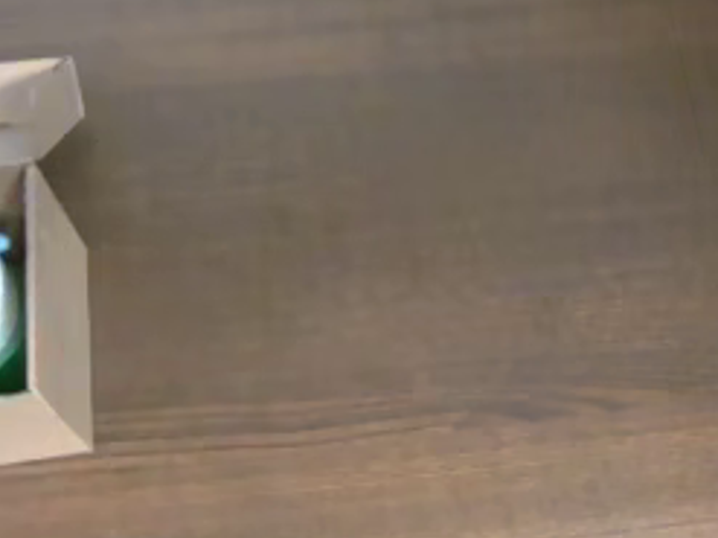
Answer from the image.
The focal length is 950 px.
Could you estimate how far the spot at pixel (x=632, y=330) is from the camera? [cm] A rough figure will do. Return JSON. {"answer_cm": 59}
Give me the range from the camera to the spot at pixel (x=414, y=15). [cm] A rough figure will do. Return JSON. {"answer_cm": 71}
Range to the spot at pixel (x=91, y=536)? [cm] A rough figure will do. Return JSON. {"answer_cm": 54}
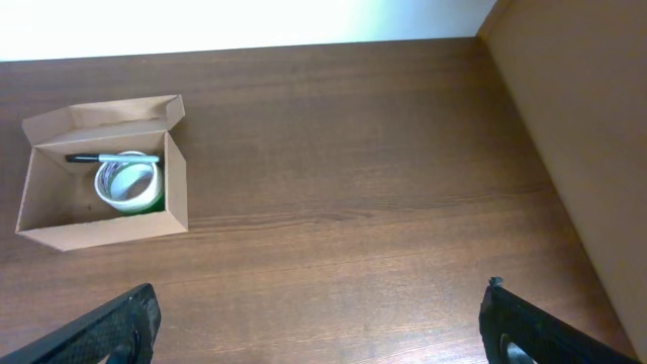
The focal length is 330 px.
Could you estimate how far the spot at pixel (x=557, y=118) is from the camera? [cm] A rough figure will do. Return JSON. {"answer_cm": 62}
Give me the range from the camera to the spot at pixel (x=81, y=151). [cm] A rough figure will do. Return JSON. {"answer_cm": 51}
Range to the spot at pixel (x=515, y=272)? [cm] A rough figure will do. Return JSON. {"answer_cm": 56}
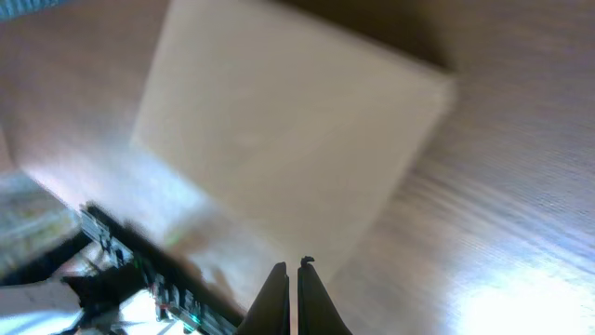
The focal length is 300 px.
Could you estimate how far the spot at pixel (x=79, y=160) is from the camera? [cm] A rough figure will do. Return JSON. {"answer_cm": 58}
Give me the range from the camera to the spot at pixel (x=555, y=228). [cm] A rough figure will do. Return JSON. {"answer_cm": 23}
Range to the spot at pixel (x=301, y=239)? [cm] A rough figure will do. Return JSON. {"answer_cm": 36}
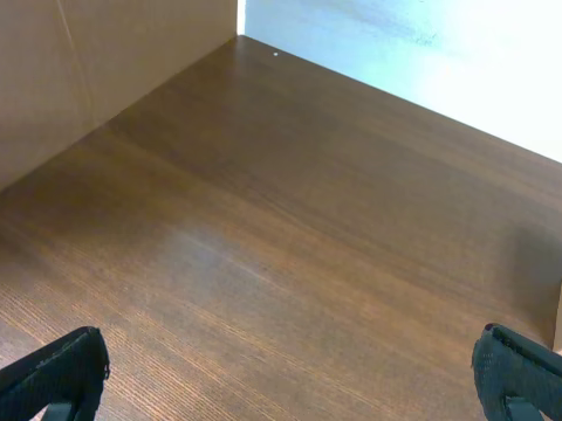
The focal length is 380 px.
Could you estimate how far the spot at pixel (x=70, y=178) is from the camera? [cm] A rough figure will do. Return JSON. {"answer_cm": 54}
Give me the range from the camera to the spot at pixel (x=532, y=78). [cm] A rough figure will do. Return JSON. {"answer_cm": 65}
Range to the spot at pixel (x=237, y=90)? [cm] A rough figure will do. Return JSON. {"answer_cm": 73}
